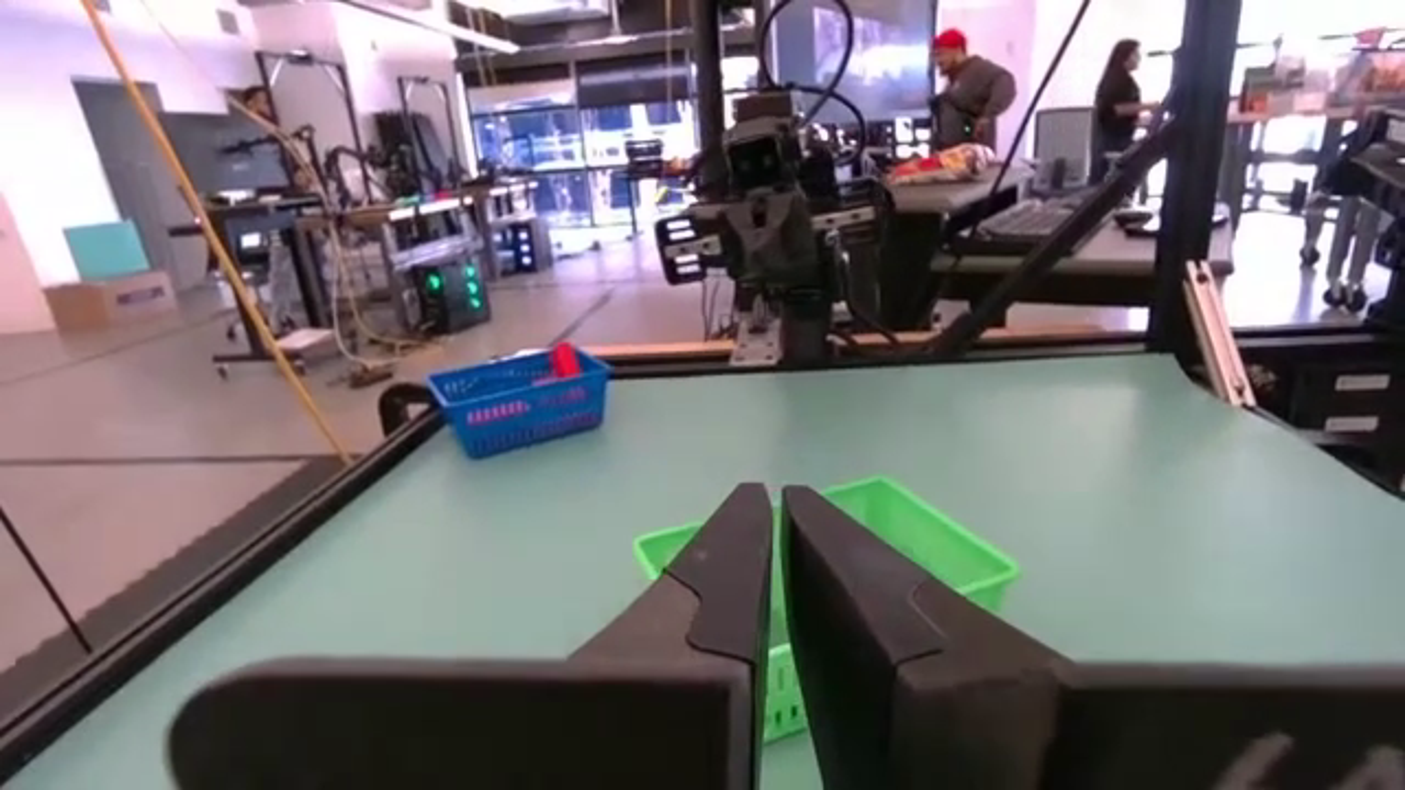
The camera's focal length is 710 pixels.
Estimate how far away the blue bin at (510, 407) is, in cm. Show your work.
Actual span ≈ 14.0 cm
Edges: (446, 417), (606, 386)
Apparent span = √((606 - 446)² + (417 - 386)²) = 163 px
Depth = focal length × actual span / apparent span = 710 × 14.0 / 163 = 61.0 cm
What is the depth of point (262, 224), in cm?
389.8
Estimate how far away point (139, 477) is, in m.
2.807
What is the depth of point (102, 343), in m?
4.672
